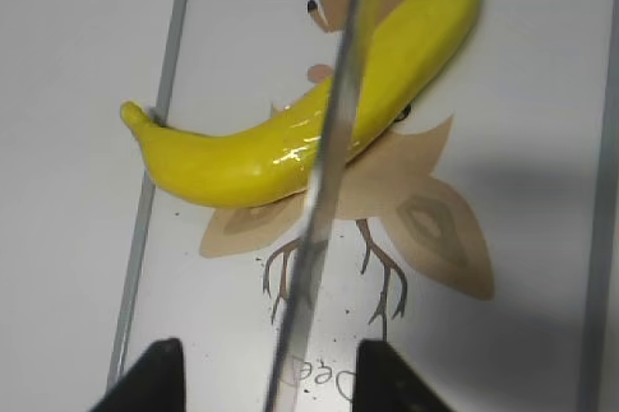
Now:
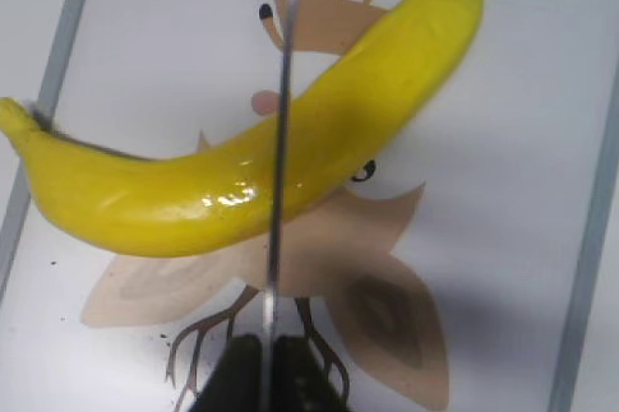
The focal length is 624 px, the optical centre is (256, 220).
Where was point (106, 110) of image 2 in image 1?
[204, 100]
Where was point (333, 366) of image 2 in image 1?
[392, 271]
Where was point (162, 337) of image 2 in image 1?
[257, 260]
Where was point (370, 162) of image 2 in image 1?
[407, 106]
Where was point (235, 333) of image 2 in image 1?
[311, 252]
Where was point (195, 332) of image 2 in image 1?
[282, 254]
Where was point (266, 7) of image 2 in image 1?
[311, 2]
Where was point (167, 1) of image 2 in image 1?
[240, 14]
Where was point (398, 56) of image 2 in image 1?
[404, 13]
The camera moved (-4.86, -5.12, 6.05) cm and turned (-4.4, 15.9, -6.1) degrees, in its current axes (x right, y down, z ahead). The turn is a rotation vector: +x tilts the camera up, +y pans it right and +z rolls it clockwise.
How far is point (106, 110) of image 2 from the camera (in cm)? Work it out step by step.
Same point in image 1: (204, 100)
Lens distortion: small
With the camera's turn undone = (204, 100) rotated by (4.4, -15.9, 6.1) degrees = (35, 25)
Parallax in y = 25 - 110 = -85 px
Pixels from centre = 25 - 220 = -195 px
Depth = (focal length * move down - pixels from centre * move ahead) / parallax = (624 * (-5.12) - (-195) * 6.05) / (-85) = (-3194.88 - (-1179.75)) / (-85) = -2015.13 / (-85) = 23.7 cm
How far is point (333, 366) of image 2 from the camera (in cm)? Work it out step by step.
Same point in image 1: (392, 271)
Lens distortion: small
With the camera's turn undone = (392, 271) rotated by (4.4, -15.9, 6.1) degrees = (213, 227)
Parallax in y = 227 - 366 = -139 px
Pixels from centre = 227 - 220 = 7 px
Depth = (focal length * move down - pixels from centre * move ahead) / parallax = (624 * (-5.12) - 7 * 6.05) / (-139) = (-3194.88 - 42.35) / (-139) = -3237.23 / (-139) = 23.3 cm
